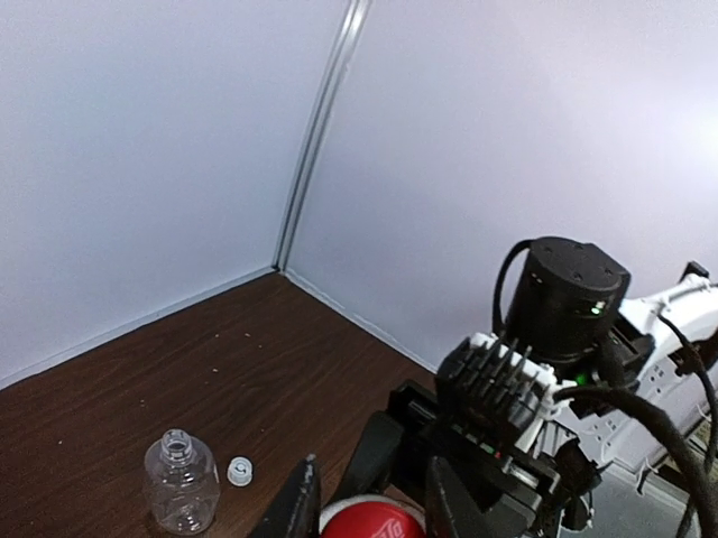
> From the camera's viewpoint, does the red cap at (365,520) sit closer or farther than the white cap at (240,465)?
closer
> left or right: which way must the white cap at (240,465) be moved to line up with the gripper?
right
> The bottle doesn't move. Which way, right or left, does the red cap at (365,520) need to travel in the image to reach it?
left
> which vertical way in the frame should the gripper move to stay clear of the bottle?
up
